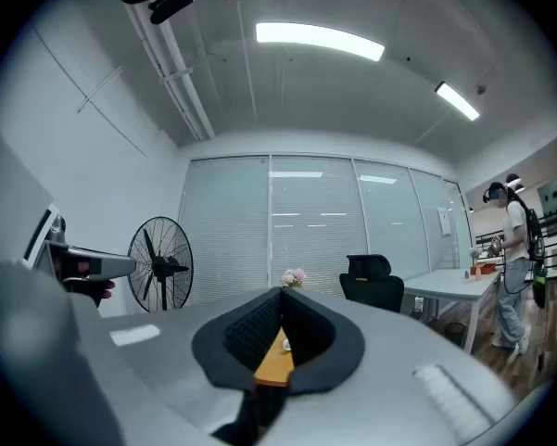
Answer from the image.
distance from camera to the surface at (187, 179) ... 1.64 m
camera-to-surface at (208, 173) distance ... 1.65 m
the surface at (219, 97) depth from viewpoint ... 1.69 m
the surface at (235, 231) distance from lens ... 1.49 m
